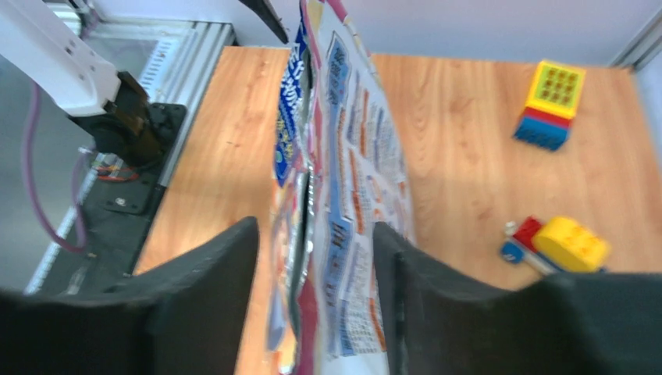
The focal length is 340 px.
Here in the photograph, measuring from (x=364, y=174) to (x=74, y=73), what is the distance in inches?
13.02

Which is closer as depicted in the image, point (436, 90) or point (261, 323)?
point (261, 323)

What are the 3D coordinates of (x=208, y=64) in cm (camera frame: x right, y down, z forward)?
(-22.2, -22.5, 61.9)

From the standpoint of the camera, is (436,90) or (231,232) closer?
(231,232)

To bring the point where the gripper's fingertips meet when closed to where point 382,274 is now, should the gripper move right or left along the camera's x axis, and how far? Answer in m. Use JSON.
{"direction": "right", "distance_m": 0.026}

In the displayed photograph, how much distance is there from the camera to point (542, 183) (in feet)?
1.55

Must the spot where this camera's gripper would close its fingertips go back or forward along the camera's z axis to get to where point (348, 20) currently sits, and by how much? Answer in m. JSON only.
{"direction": "forward", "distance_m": 0.123}

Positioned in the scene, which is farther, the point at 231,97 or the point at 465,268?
the point at 231,97

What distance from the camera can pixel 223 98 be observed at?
582 mm

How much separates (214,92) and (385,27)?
32.5cm

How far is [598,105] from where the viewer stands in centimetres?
52.1

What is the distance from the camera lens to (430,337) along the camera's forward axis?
0.221 ft

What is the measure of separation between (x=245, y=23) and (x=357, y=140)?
517mm

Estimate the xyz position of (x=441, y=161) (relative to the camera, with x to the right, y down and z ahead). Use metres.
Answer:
(0.169, -0.036, 0.498)

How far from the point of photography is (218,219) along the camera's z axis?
1.583 feet

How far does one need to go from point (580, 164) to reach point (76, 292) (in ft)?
2.38

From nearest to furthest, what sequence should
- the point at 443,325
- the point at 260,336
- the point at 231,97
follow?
the point at 443,325 → the point at 260,336 → the point at 231,97

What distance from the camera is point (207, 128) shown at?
556mm

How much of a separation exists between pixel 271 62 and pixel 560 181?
1.658 ft

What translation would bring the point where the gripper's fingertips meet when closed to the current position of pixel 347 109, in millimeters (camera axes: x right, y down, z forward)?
(21, -76, 106)

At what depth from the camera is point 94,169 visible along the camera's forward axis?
1.741 feet

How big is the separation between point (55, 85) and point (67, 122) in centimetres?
27.4

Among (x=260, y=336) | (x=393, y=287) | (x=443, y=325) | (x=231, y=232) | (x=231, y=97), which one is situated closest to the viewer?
(x=443, y=325)

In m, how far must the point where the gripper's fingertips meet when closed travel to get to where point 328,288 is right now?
0.04

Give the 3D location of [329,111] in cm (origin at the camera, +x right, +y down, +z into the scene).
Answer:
(0.1, -5.0, 22.8)

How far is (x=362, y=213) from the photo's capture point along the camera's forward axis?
0.777 ft

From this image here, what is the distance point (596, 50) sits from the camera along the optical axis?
22.61 inches
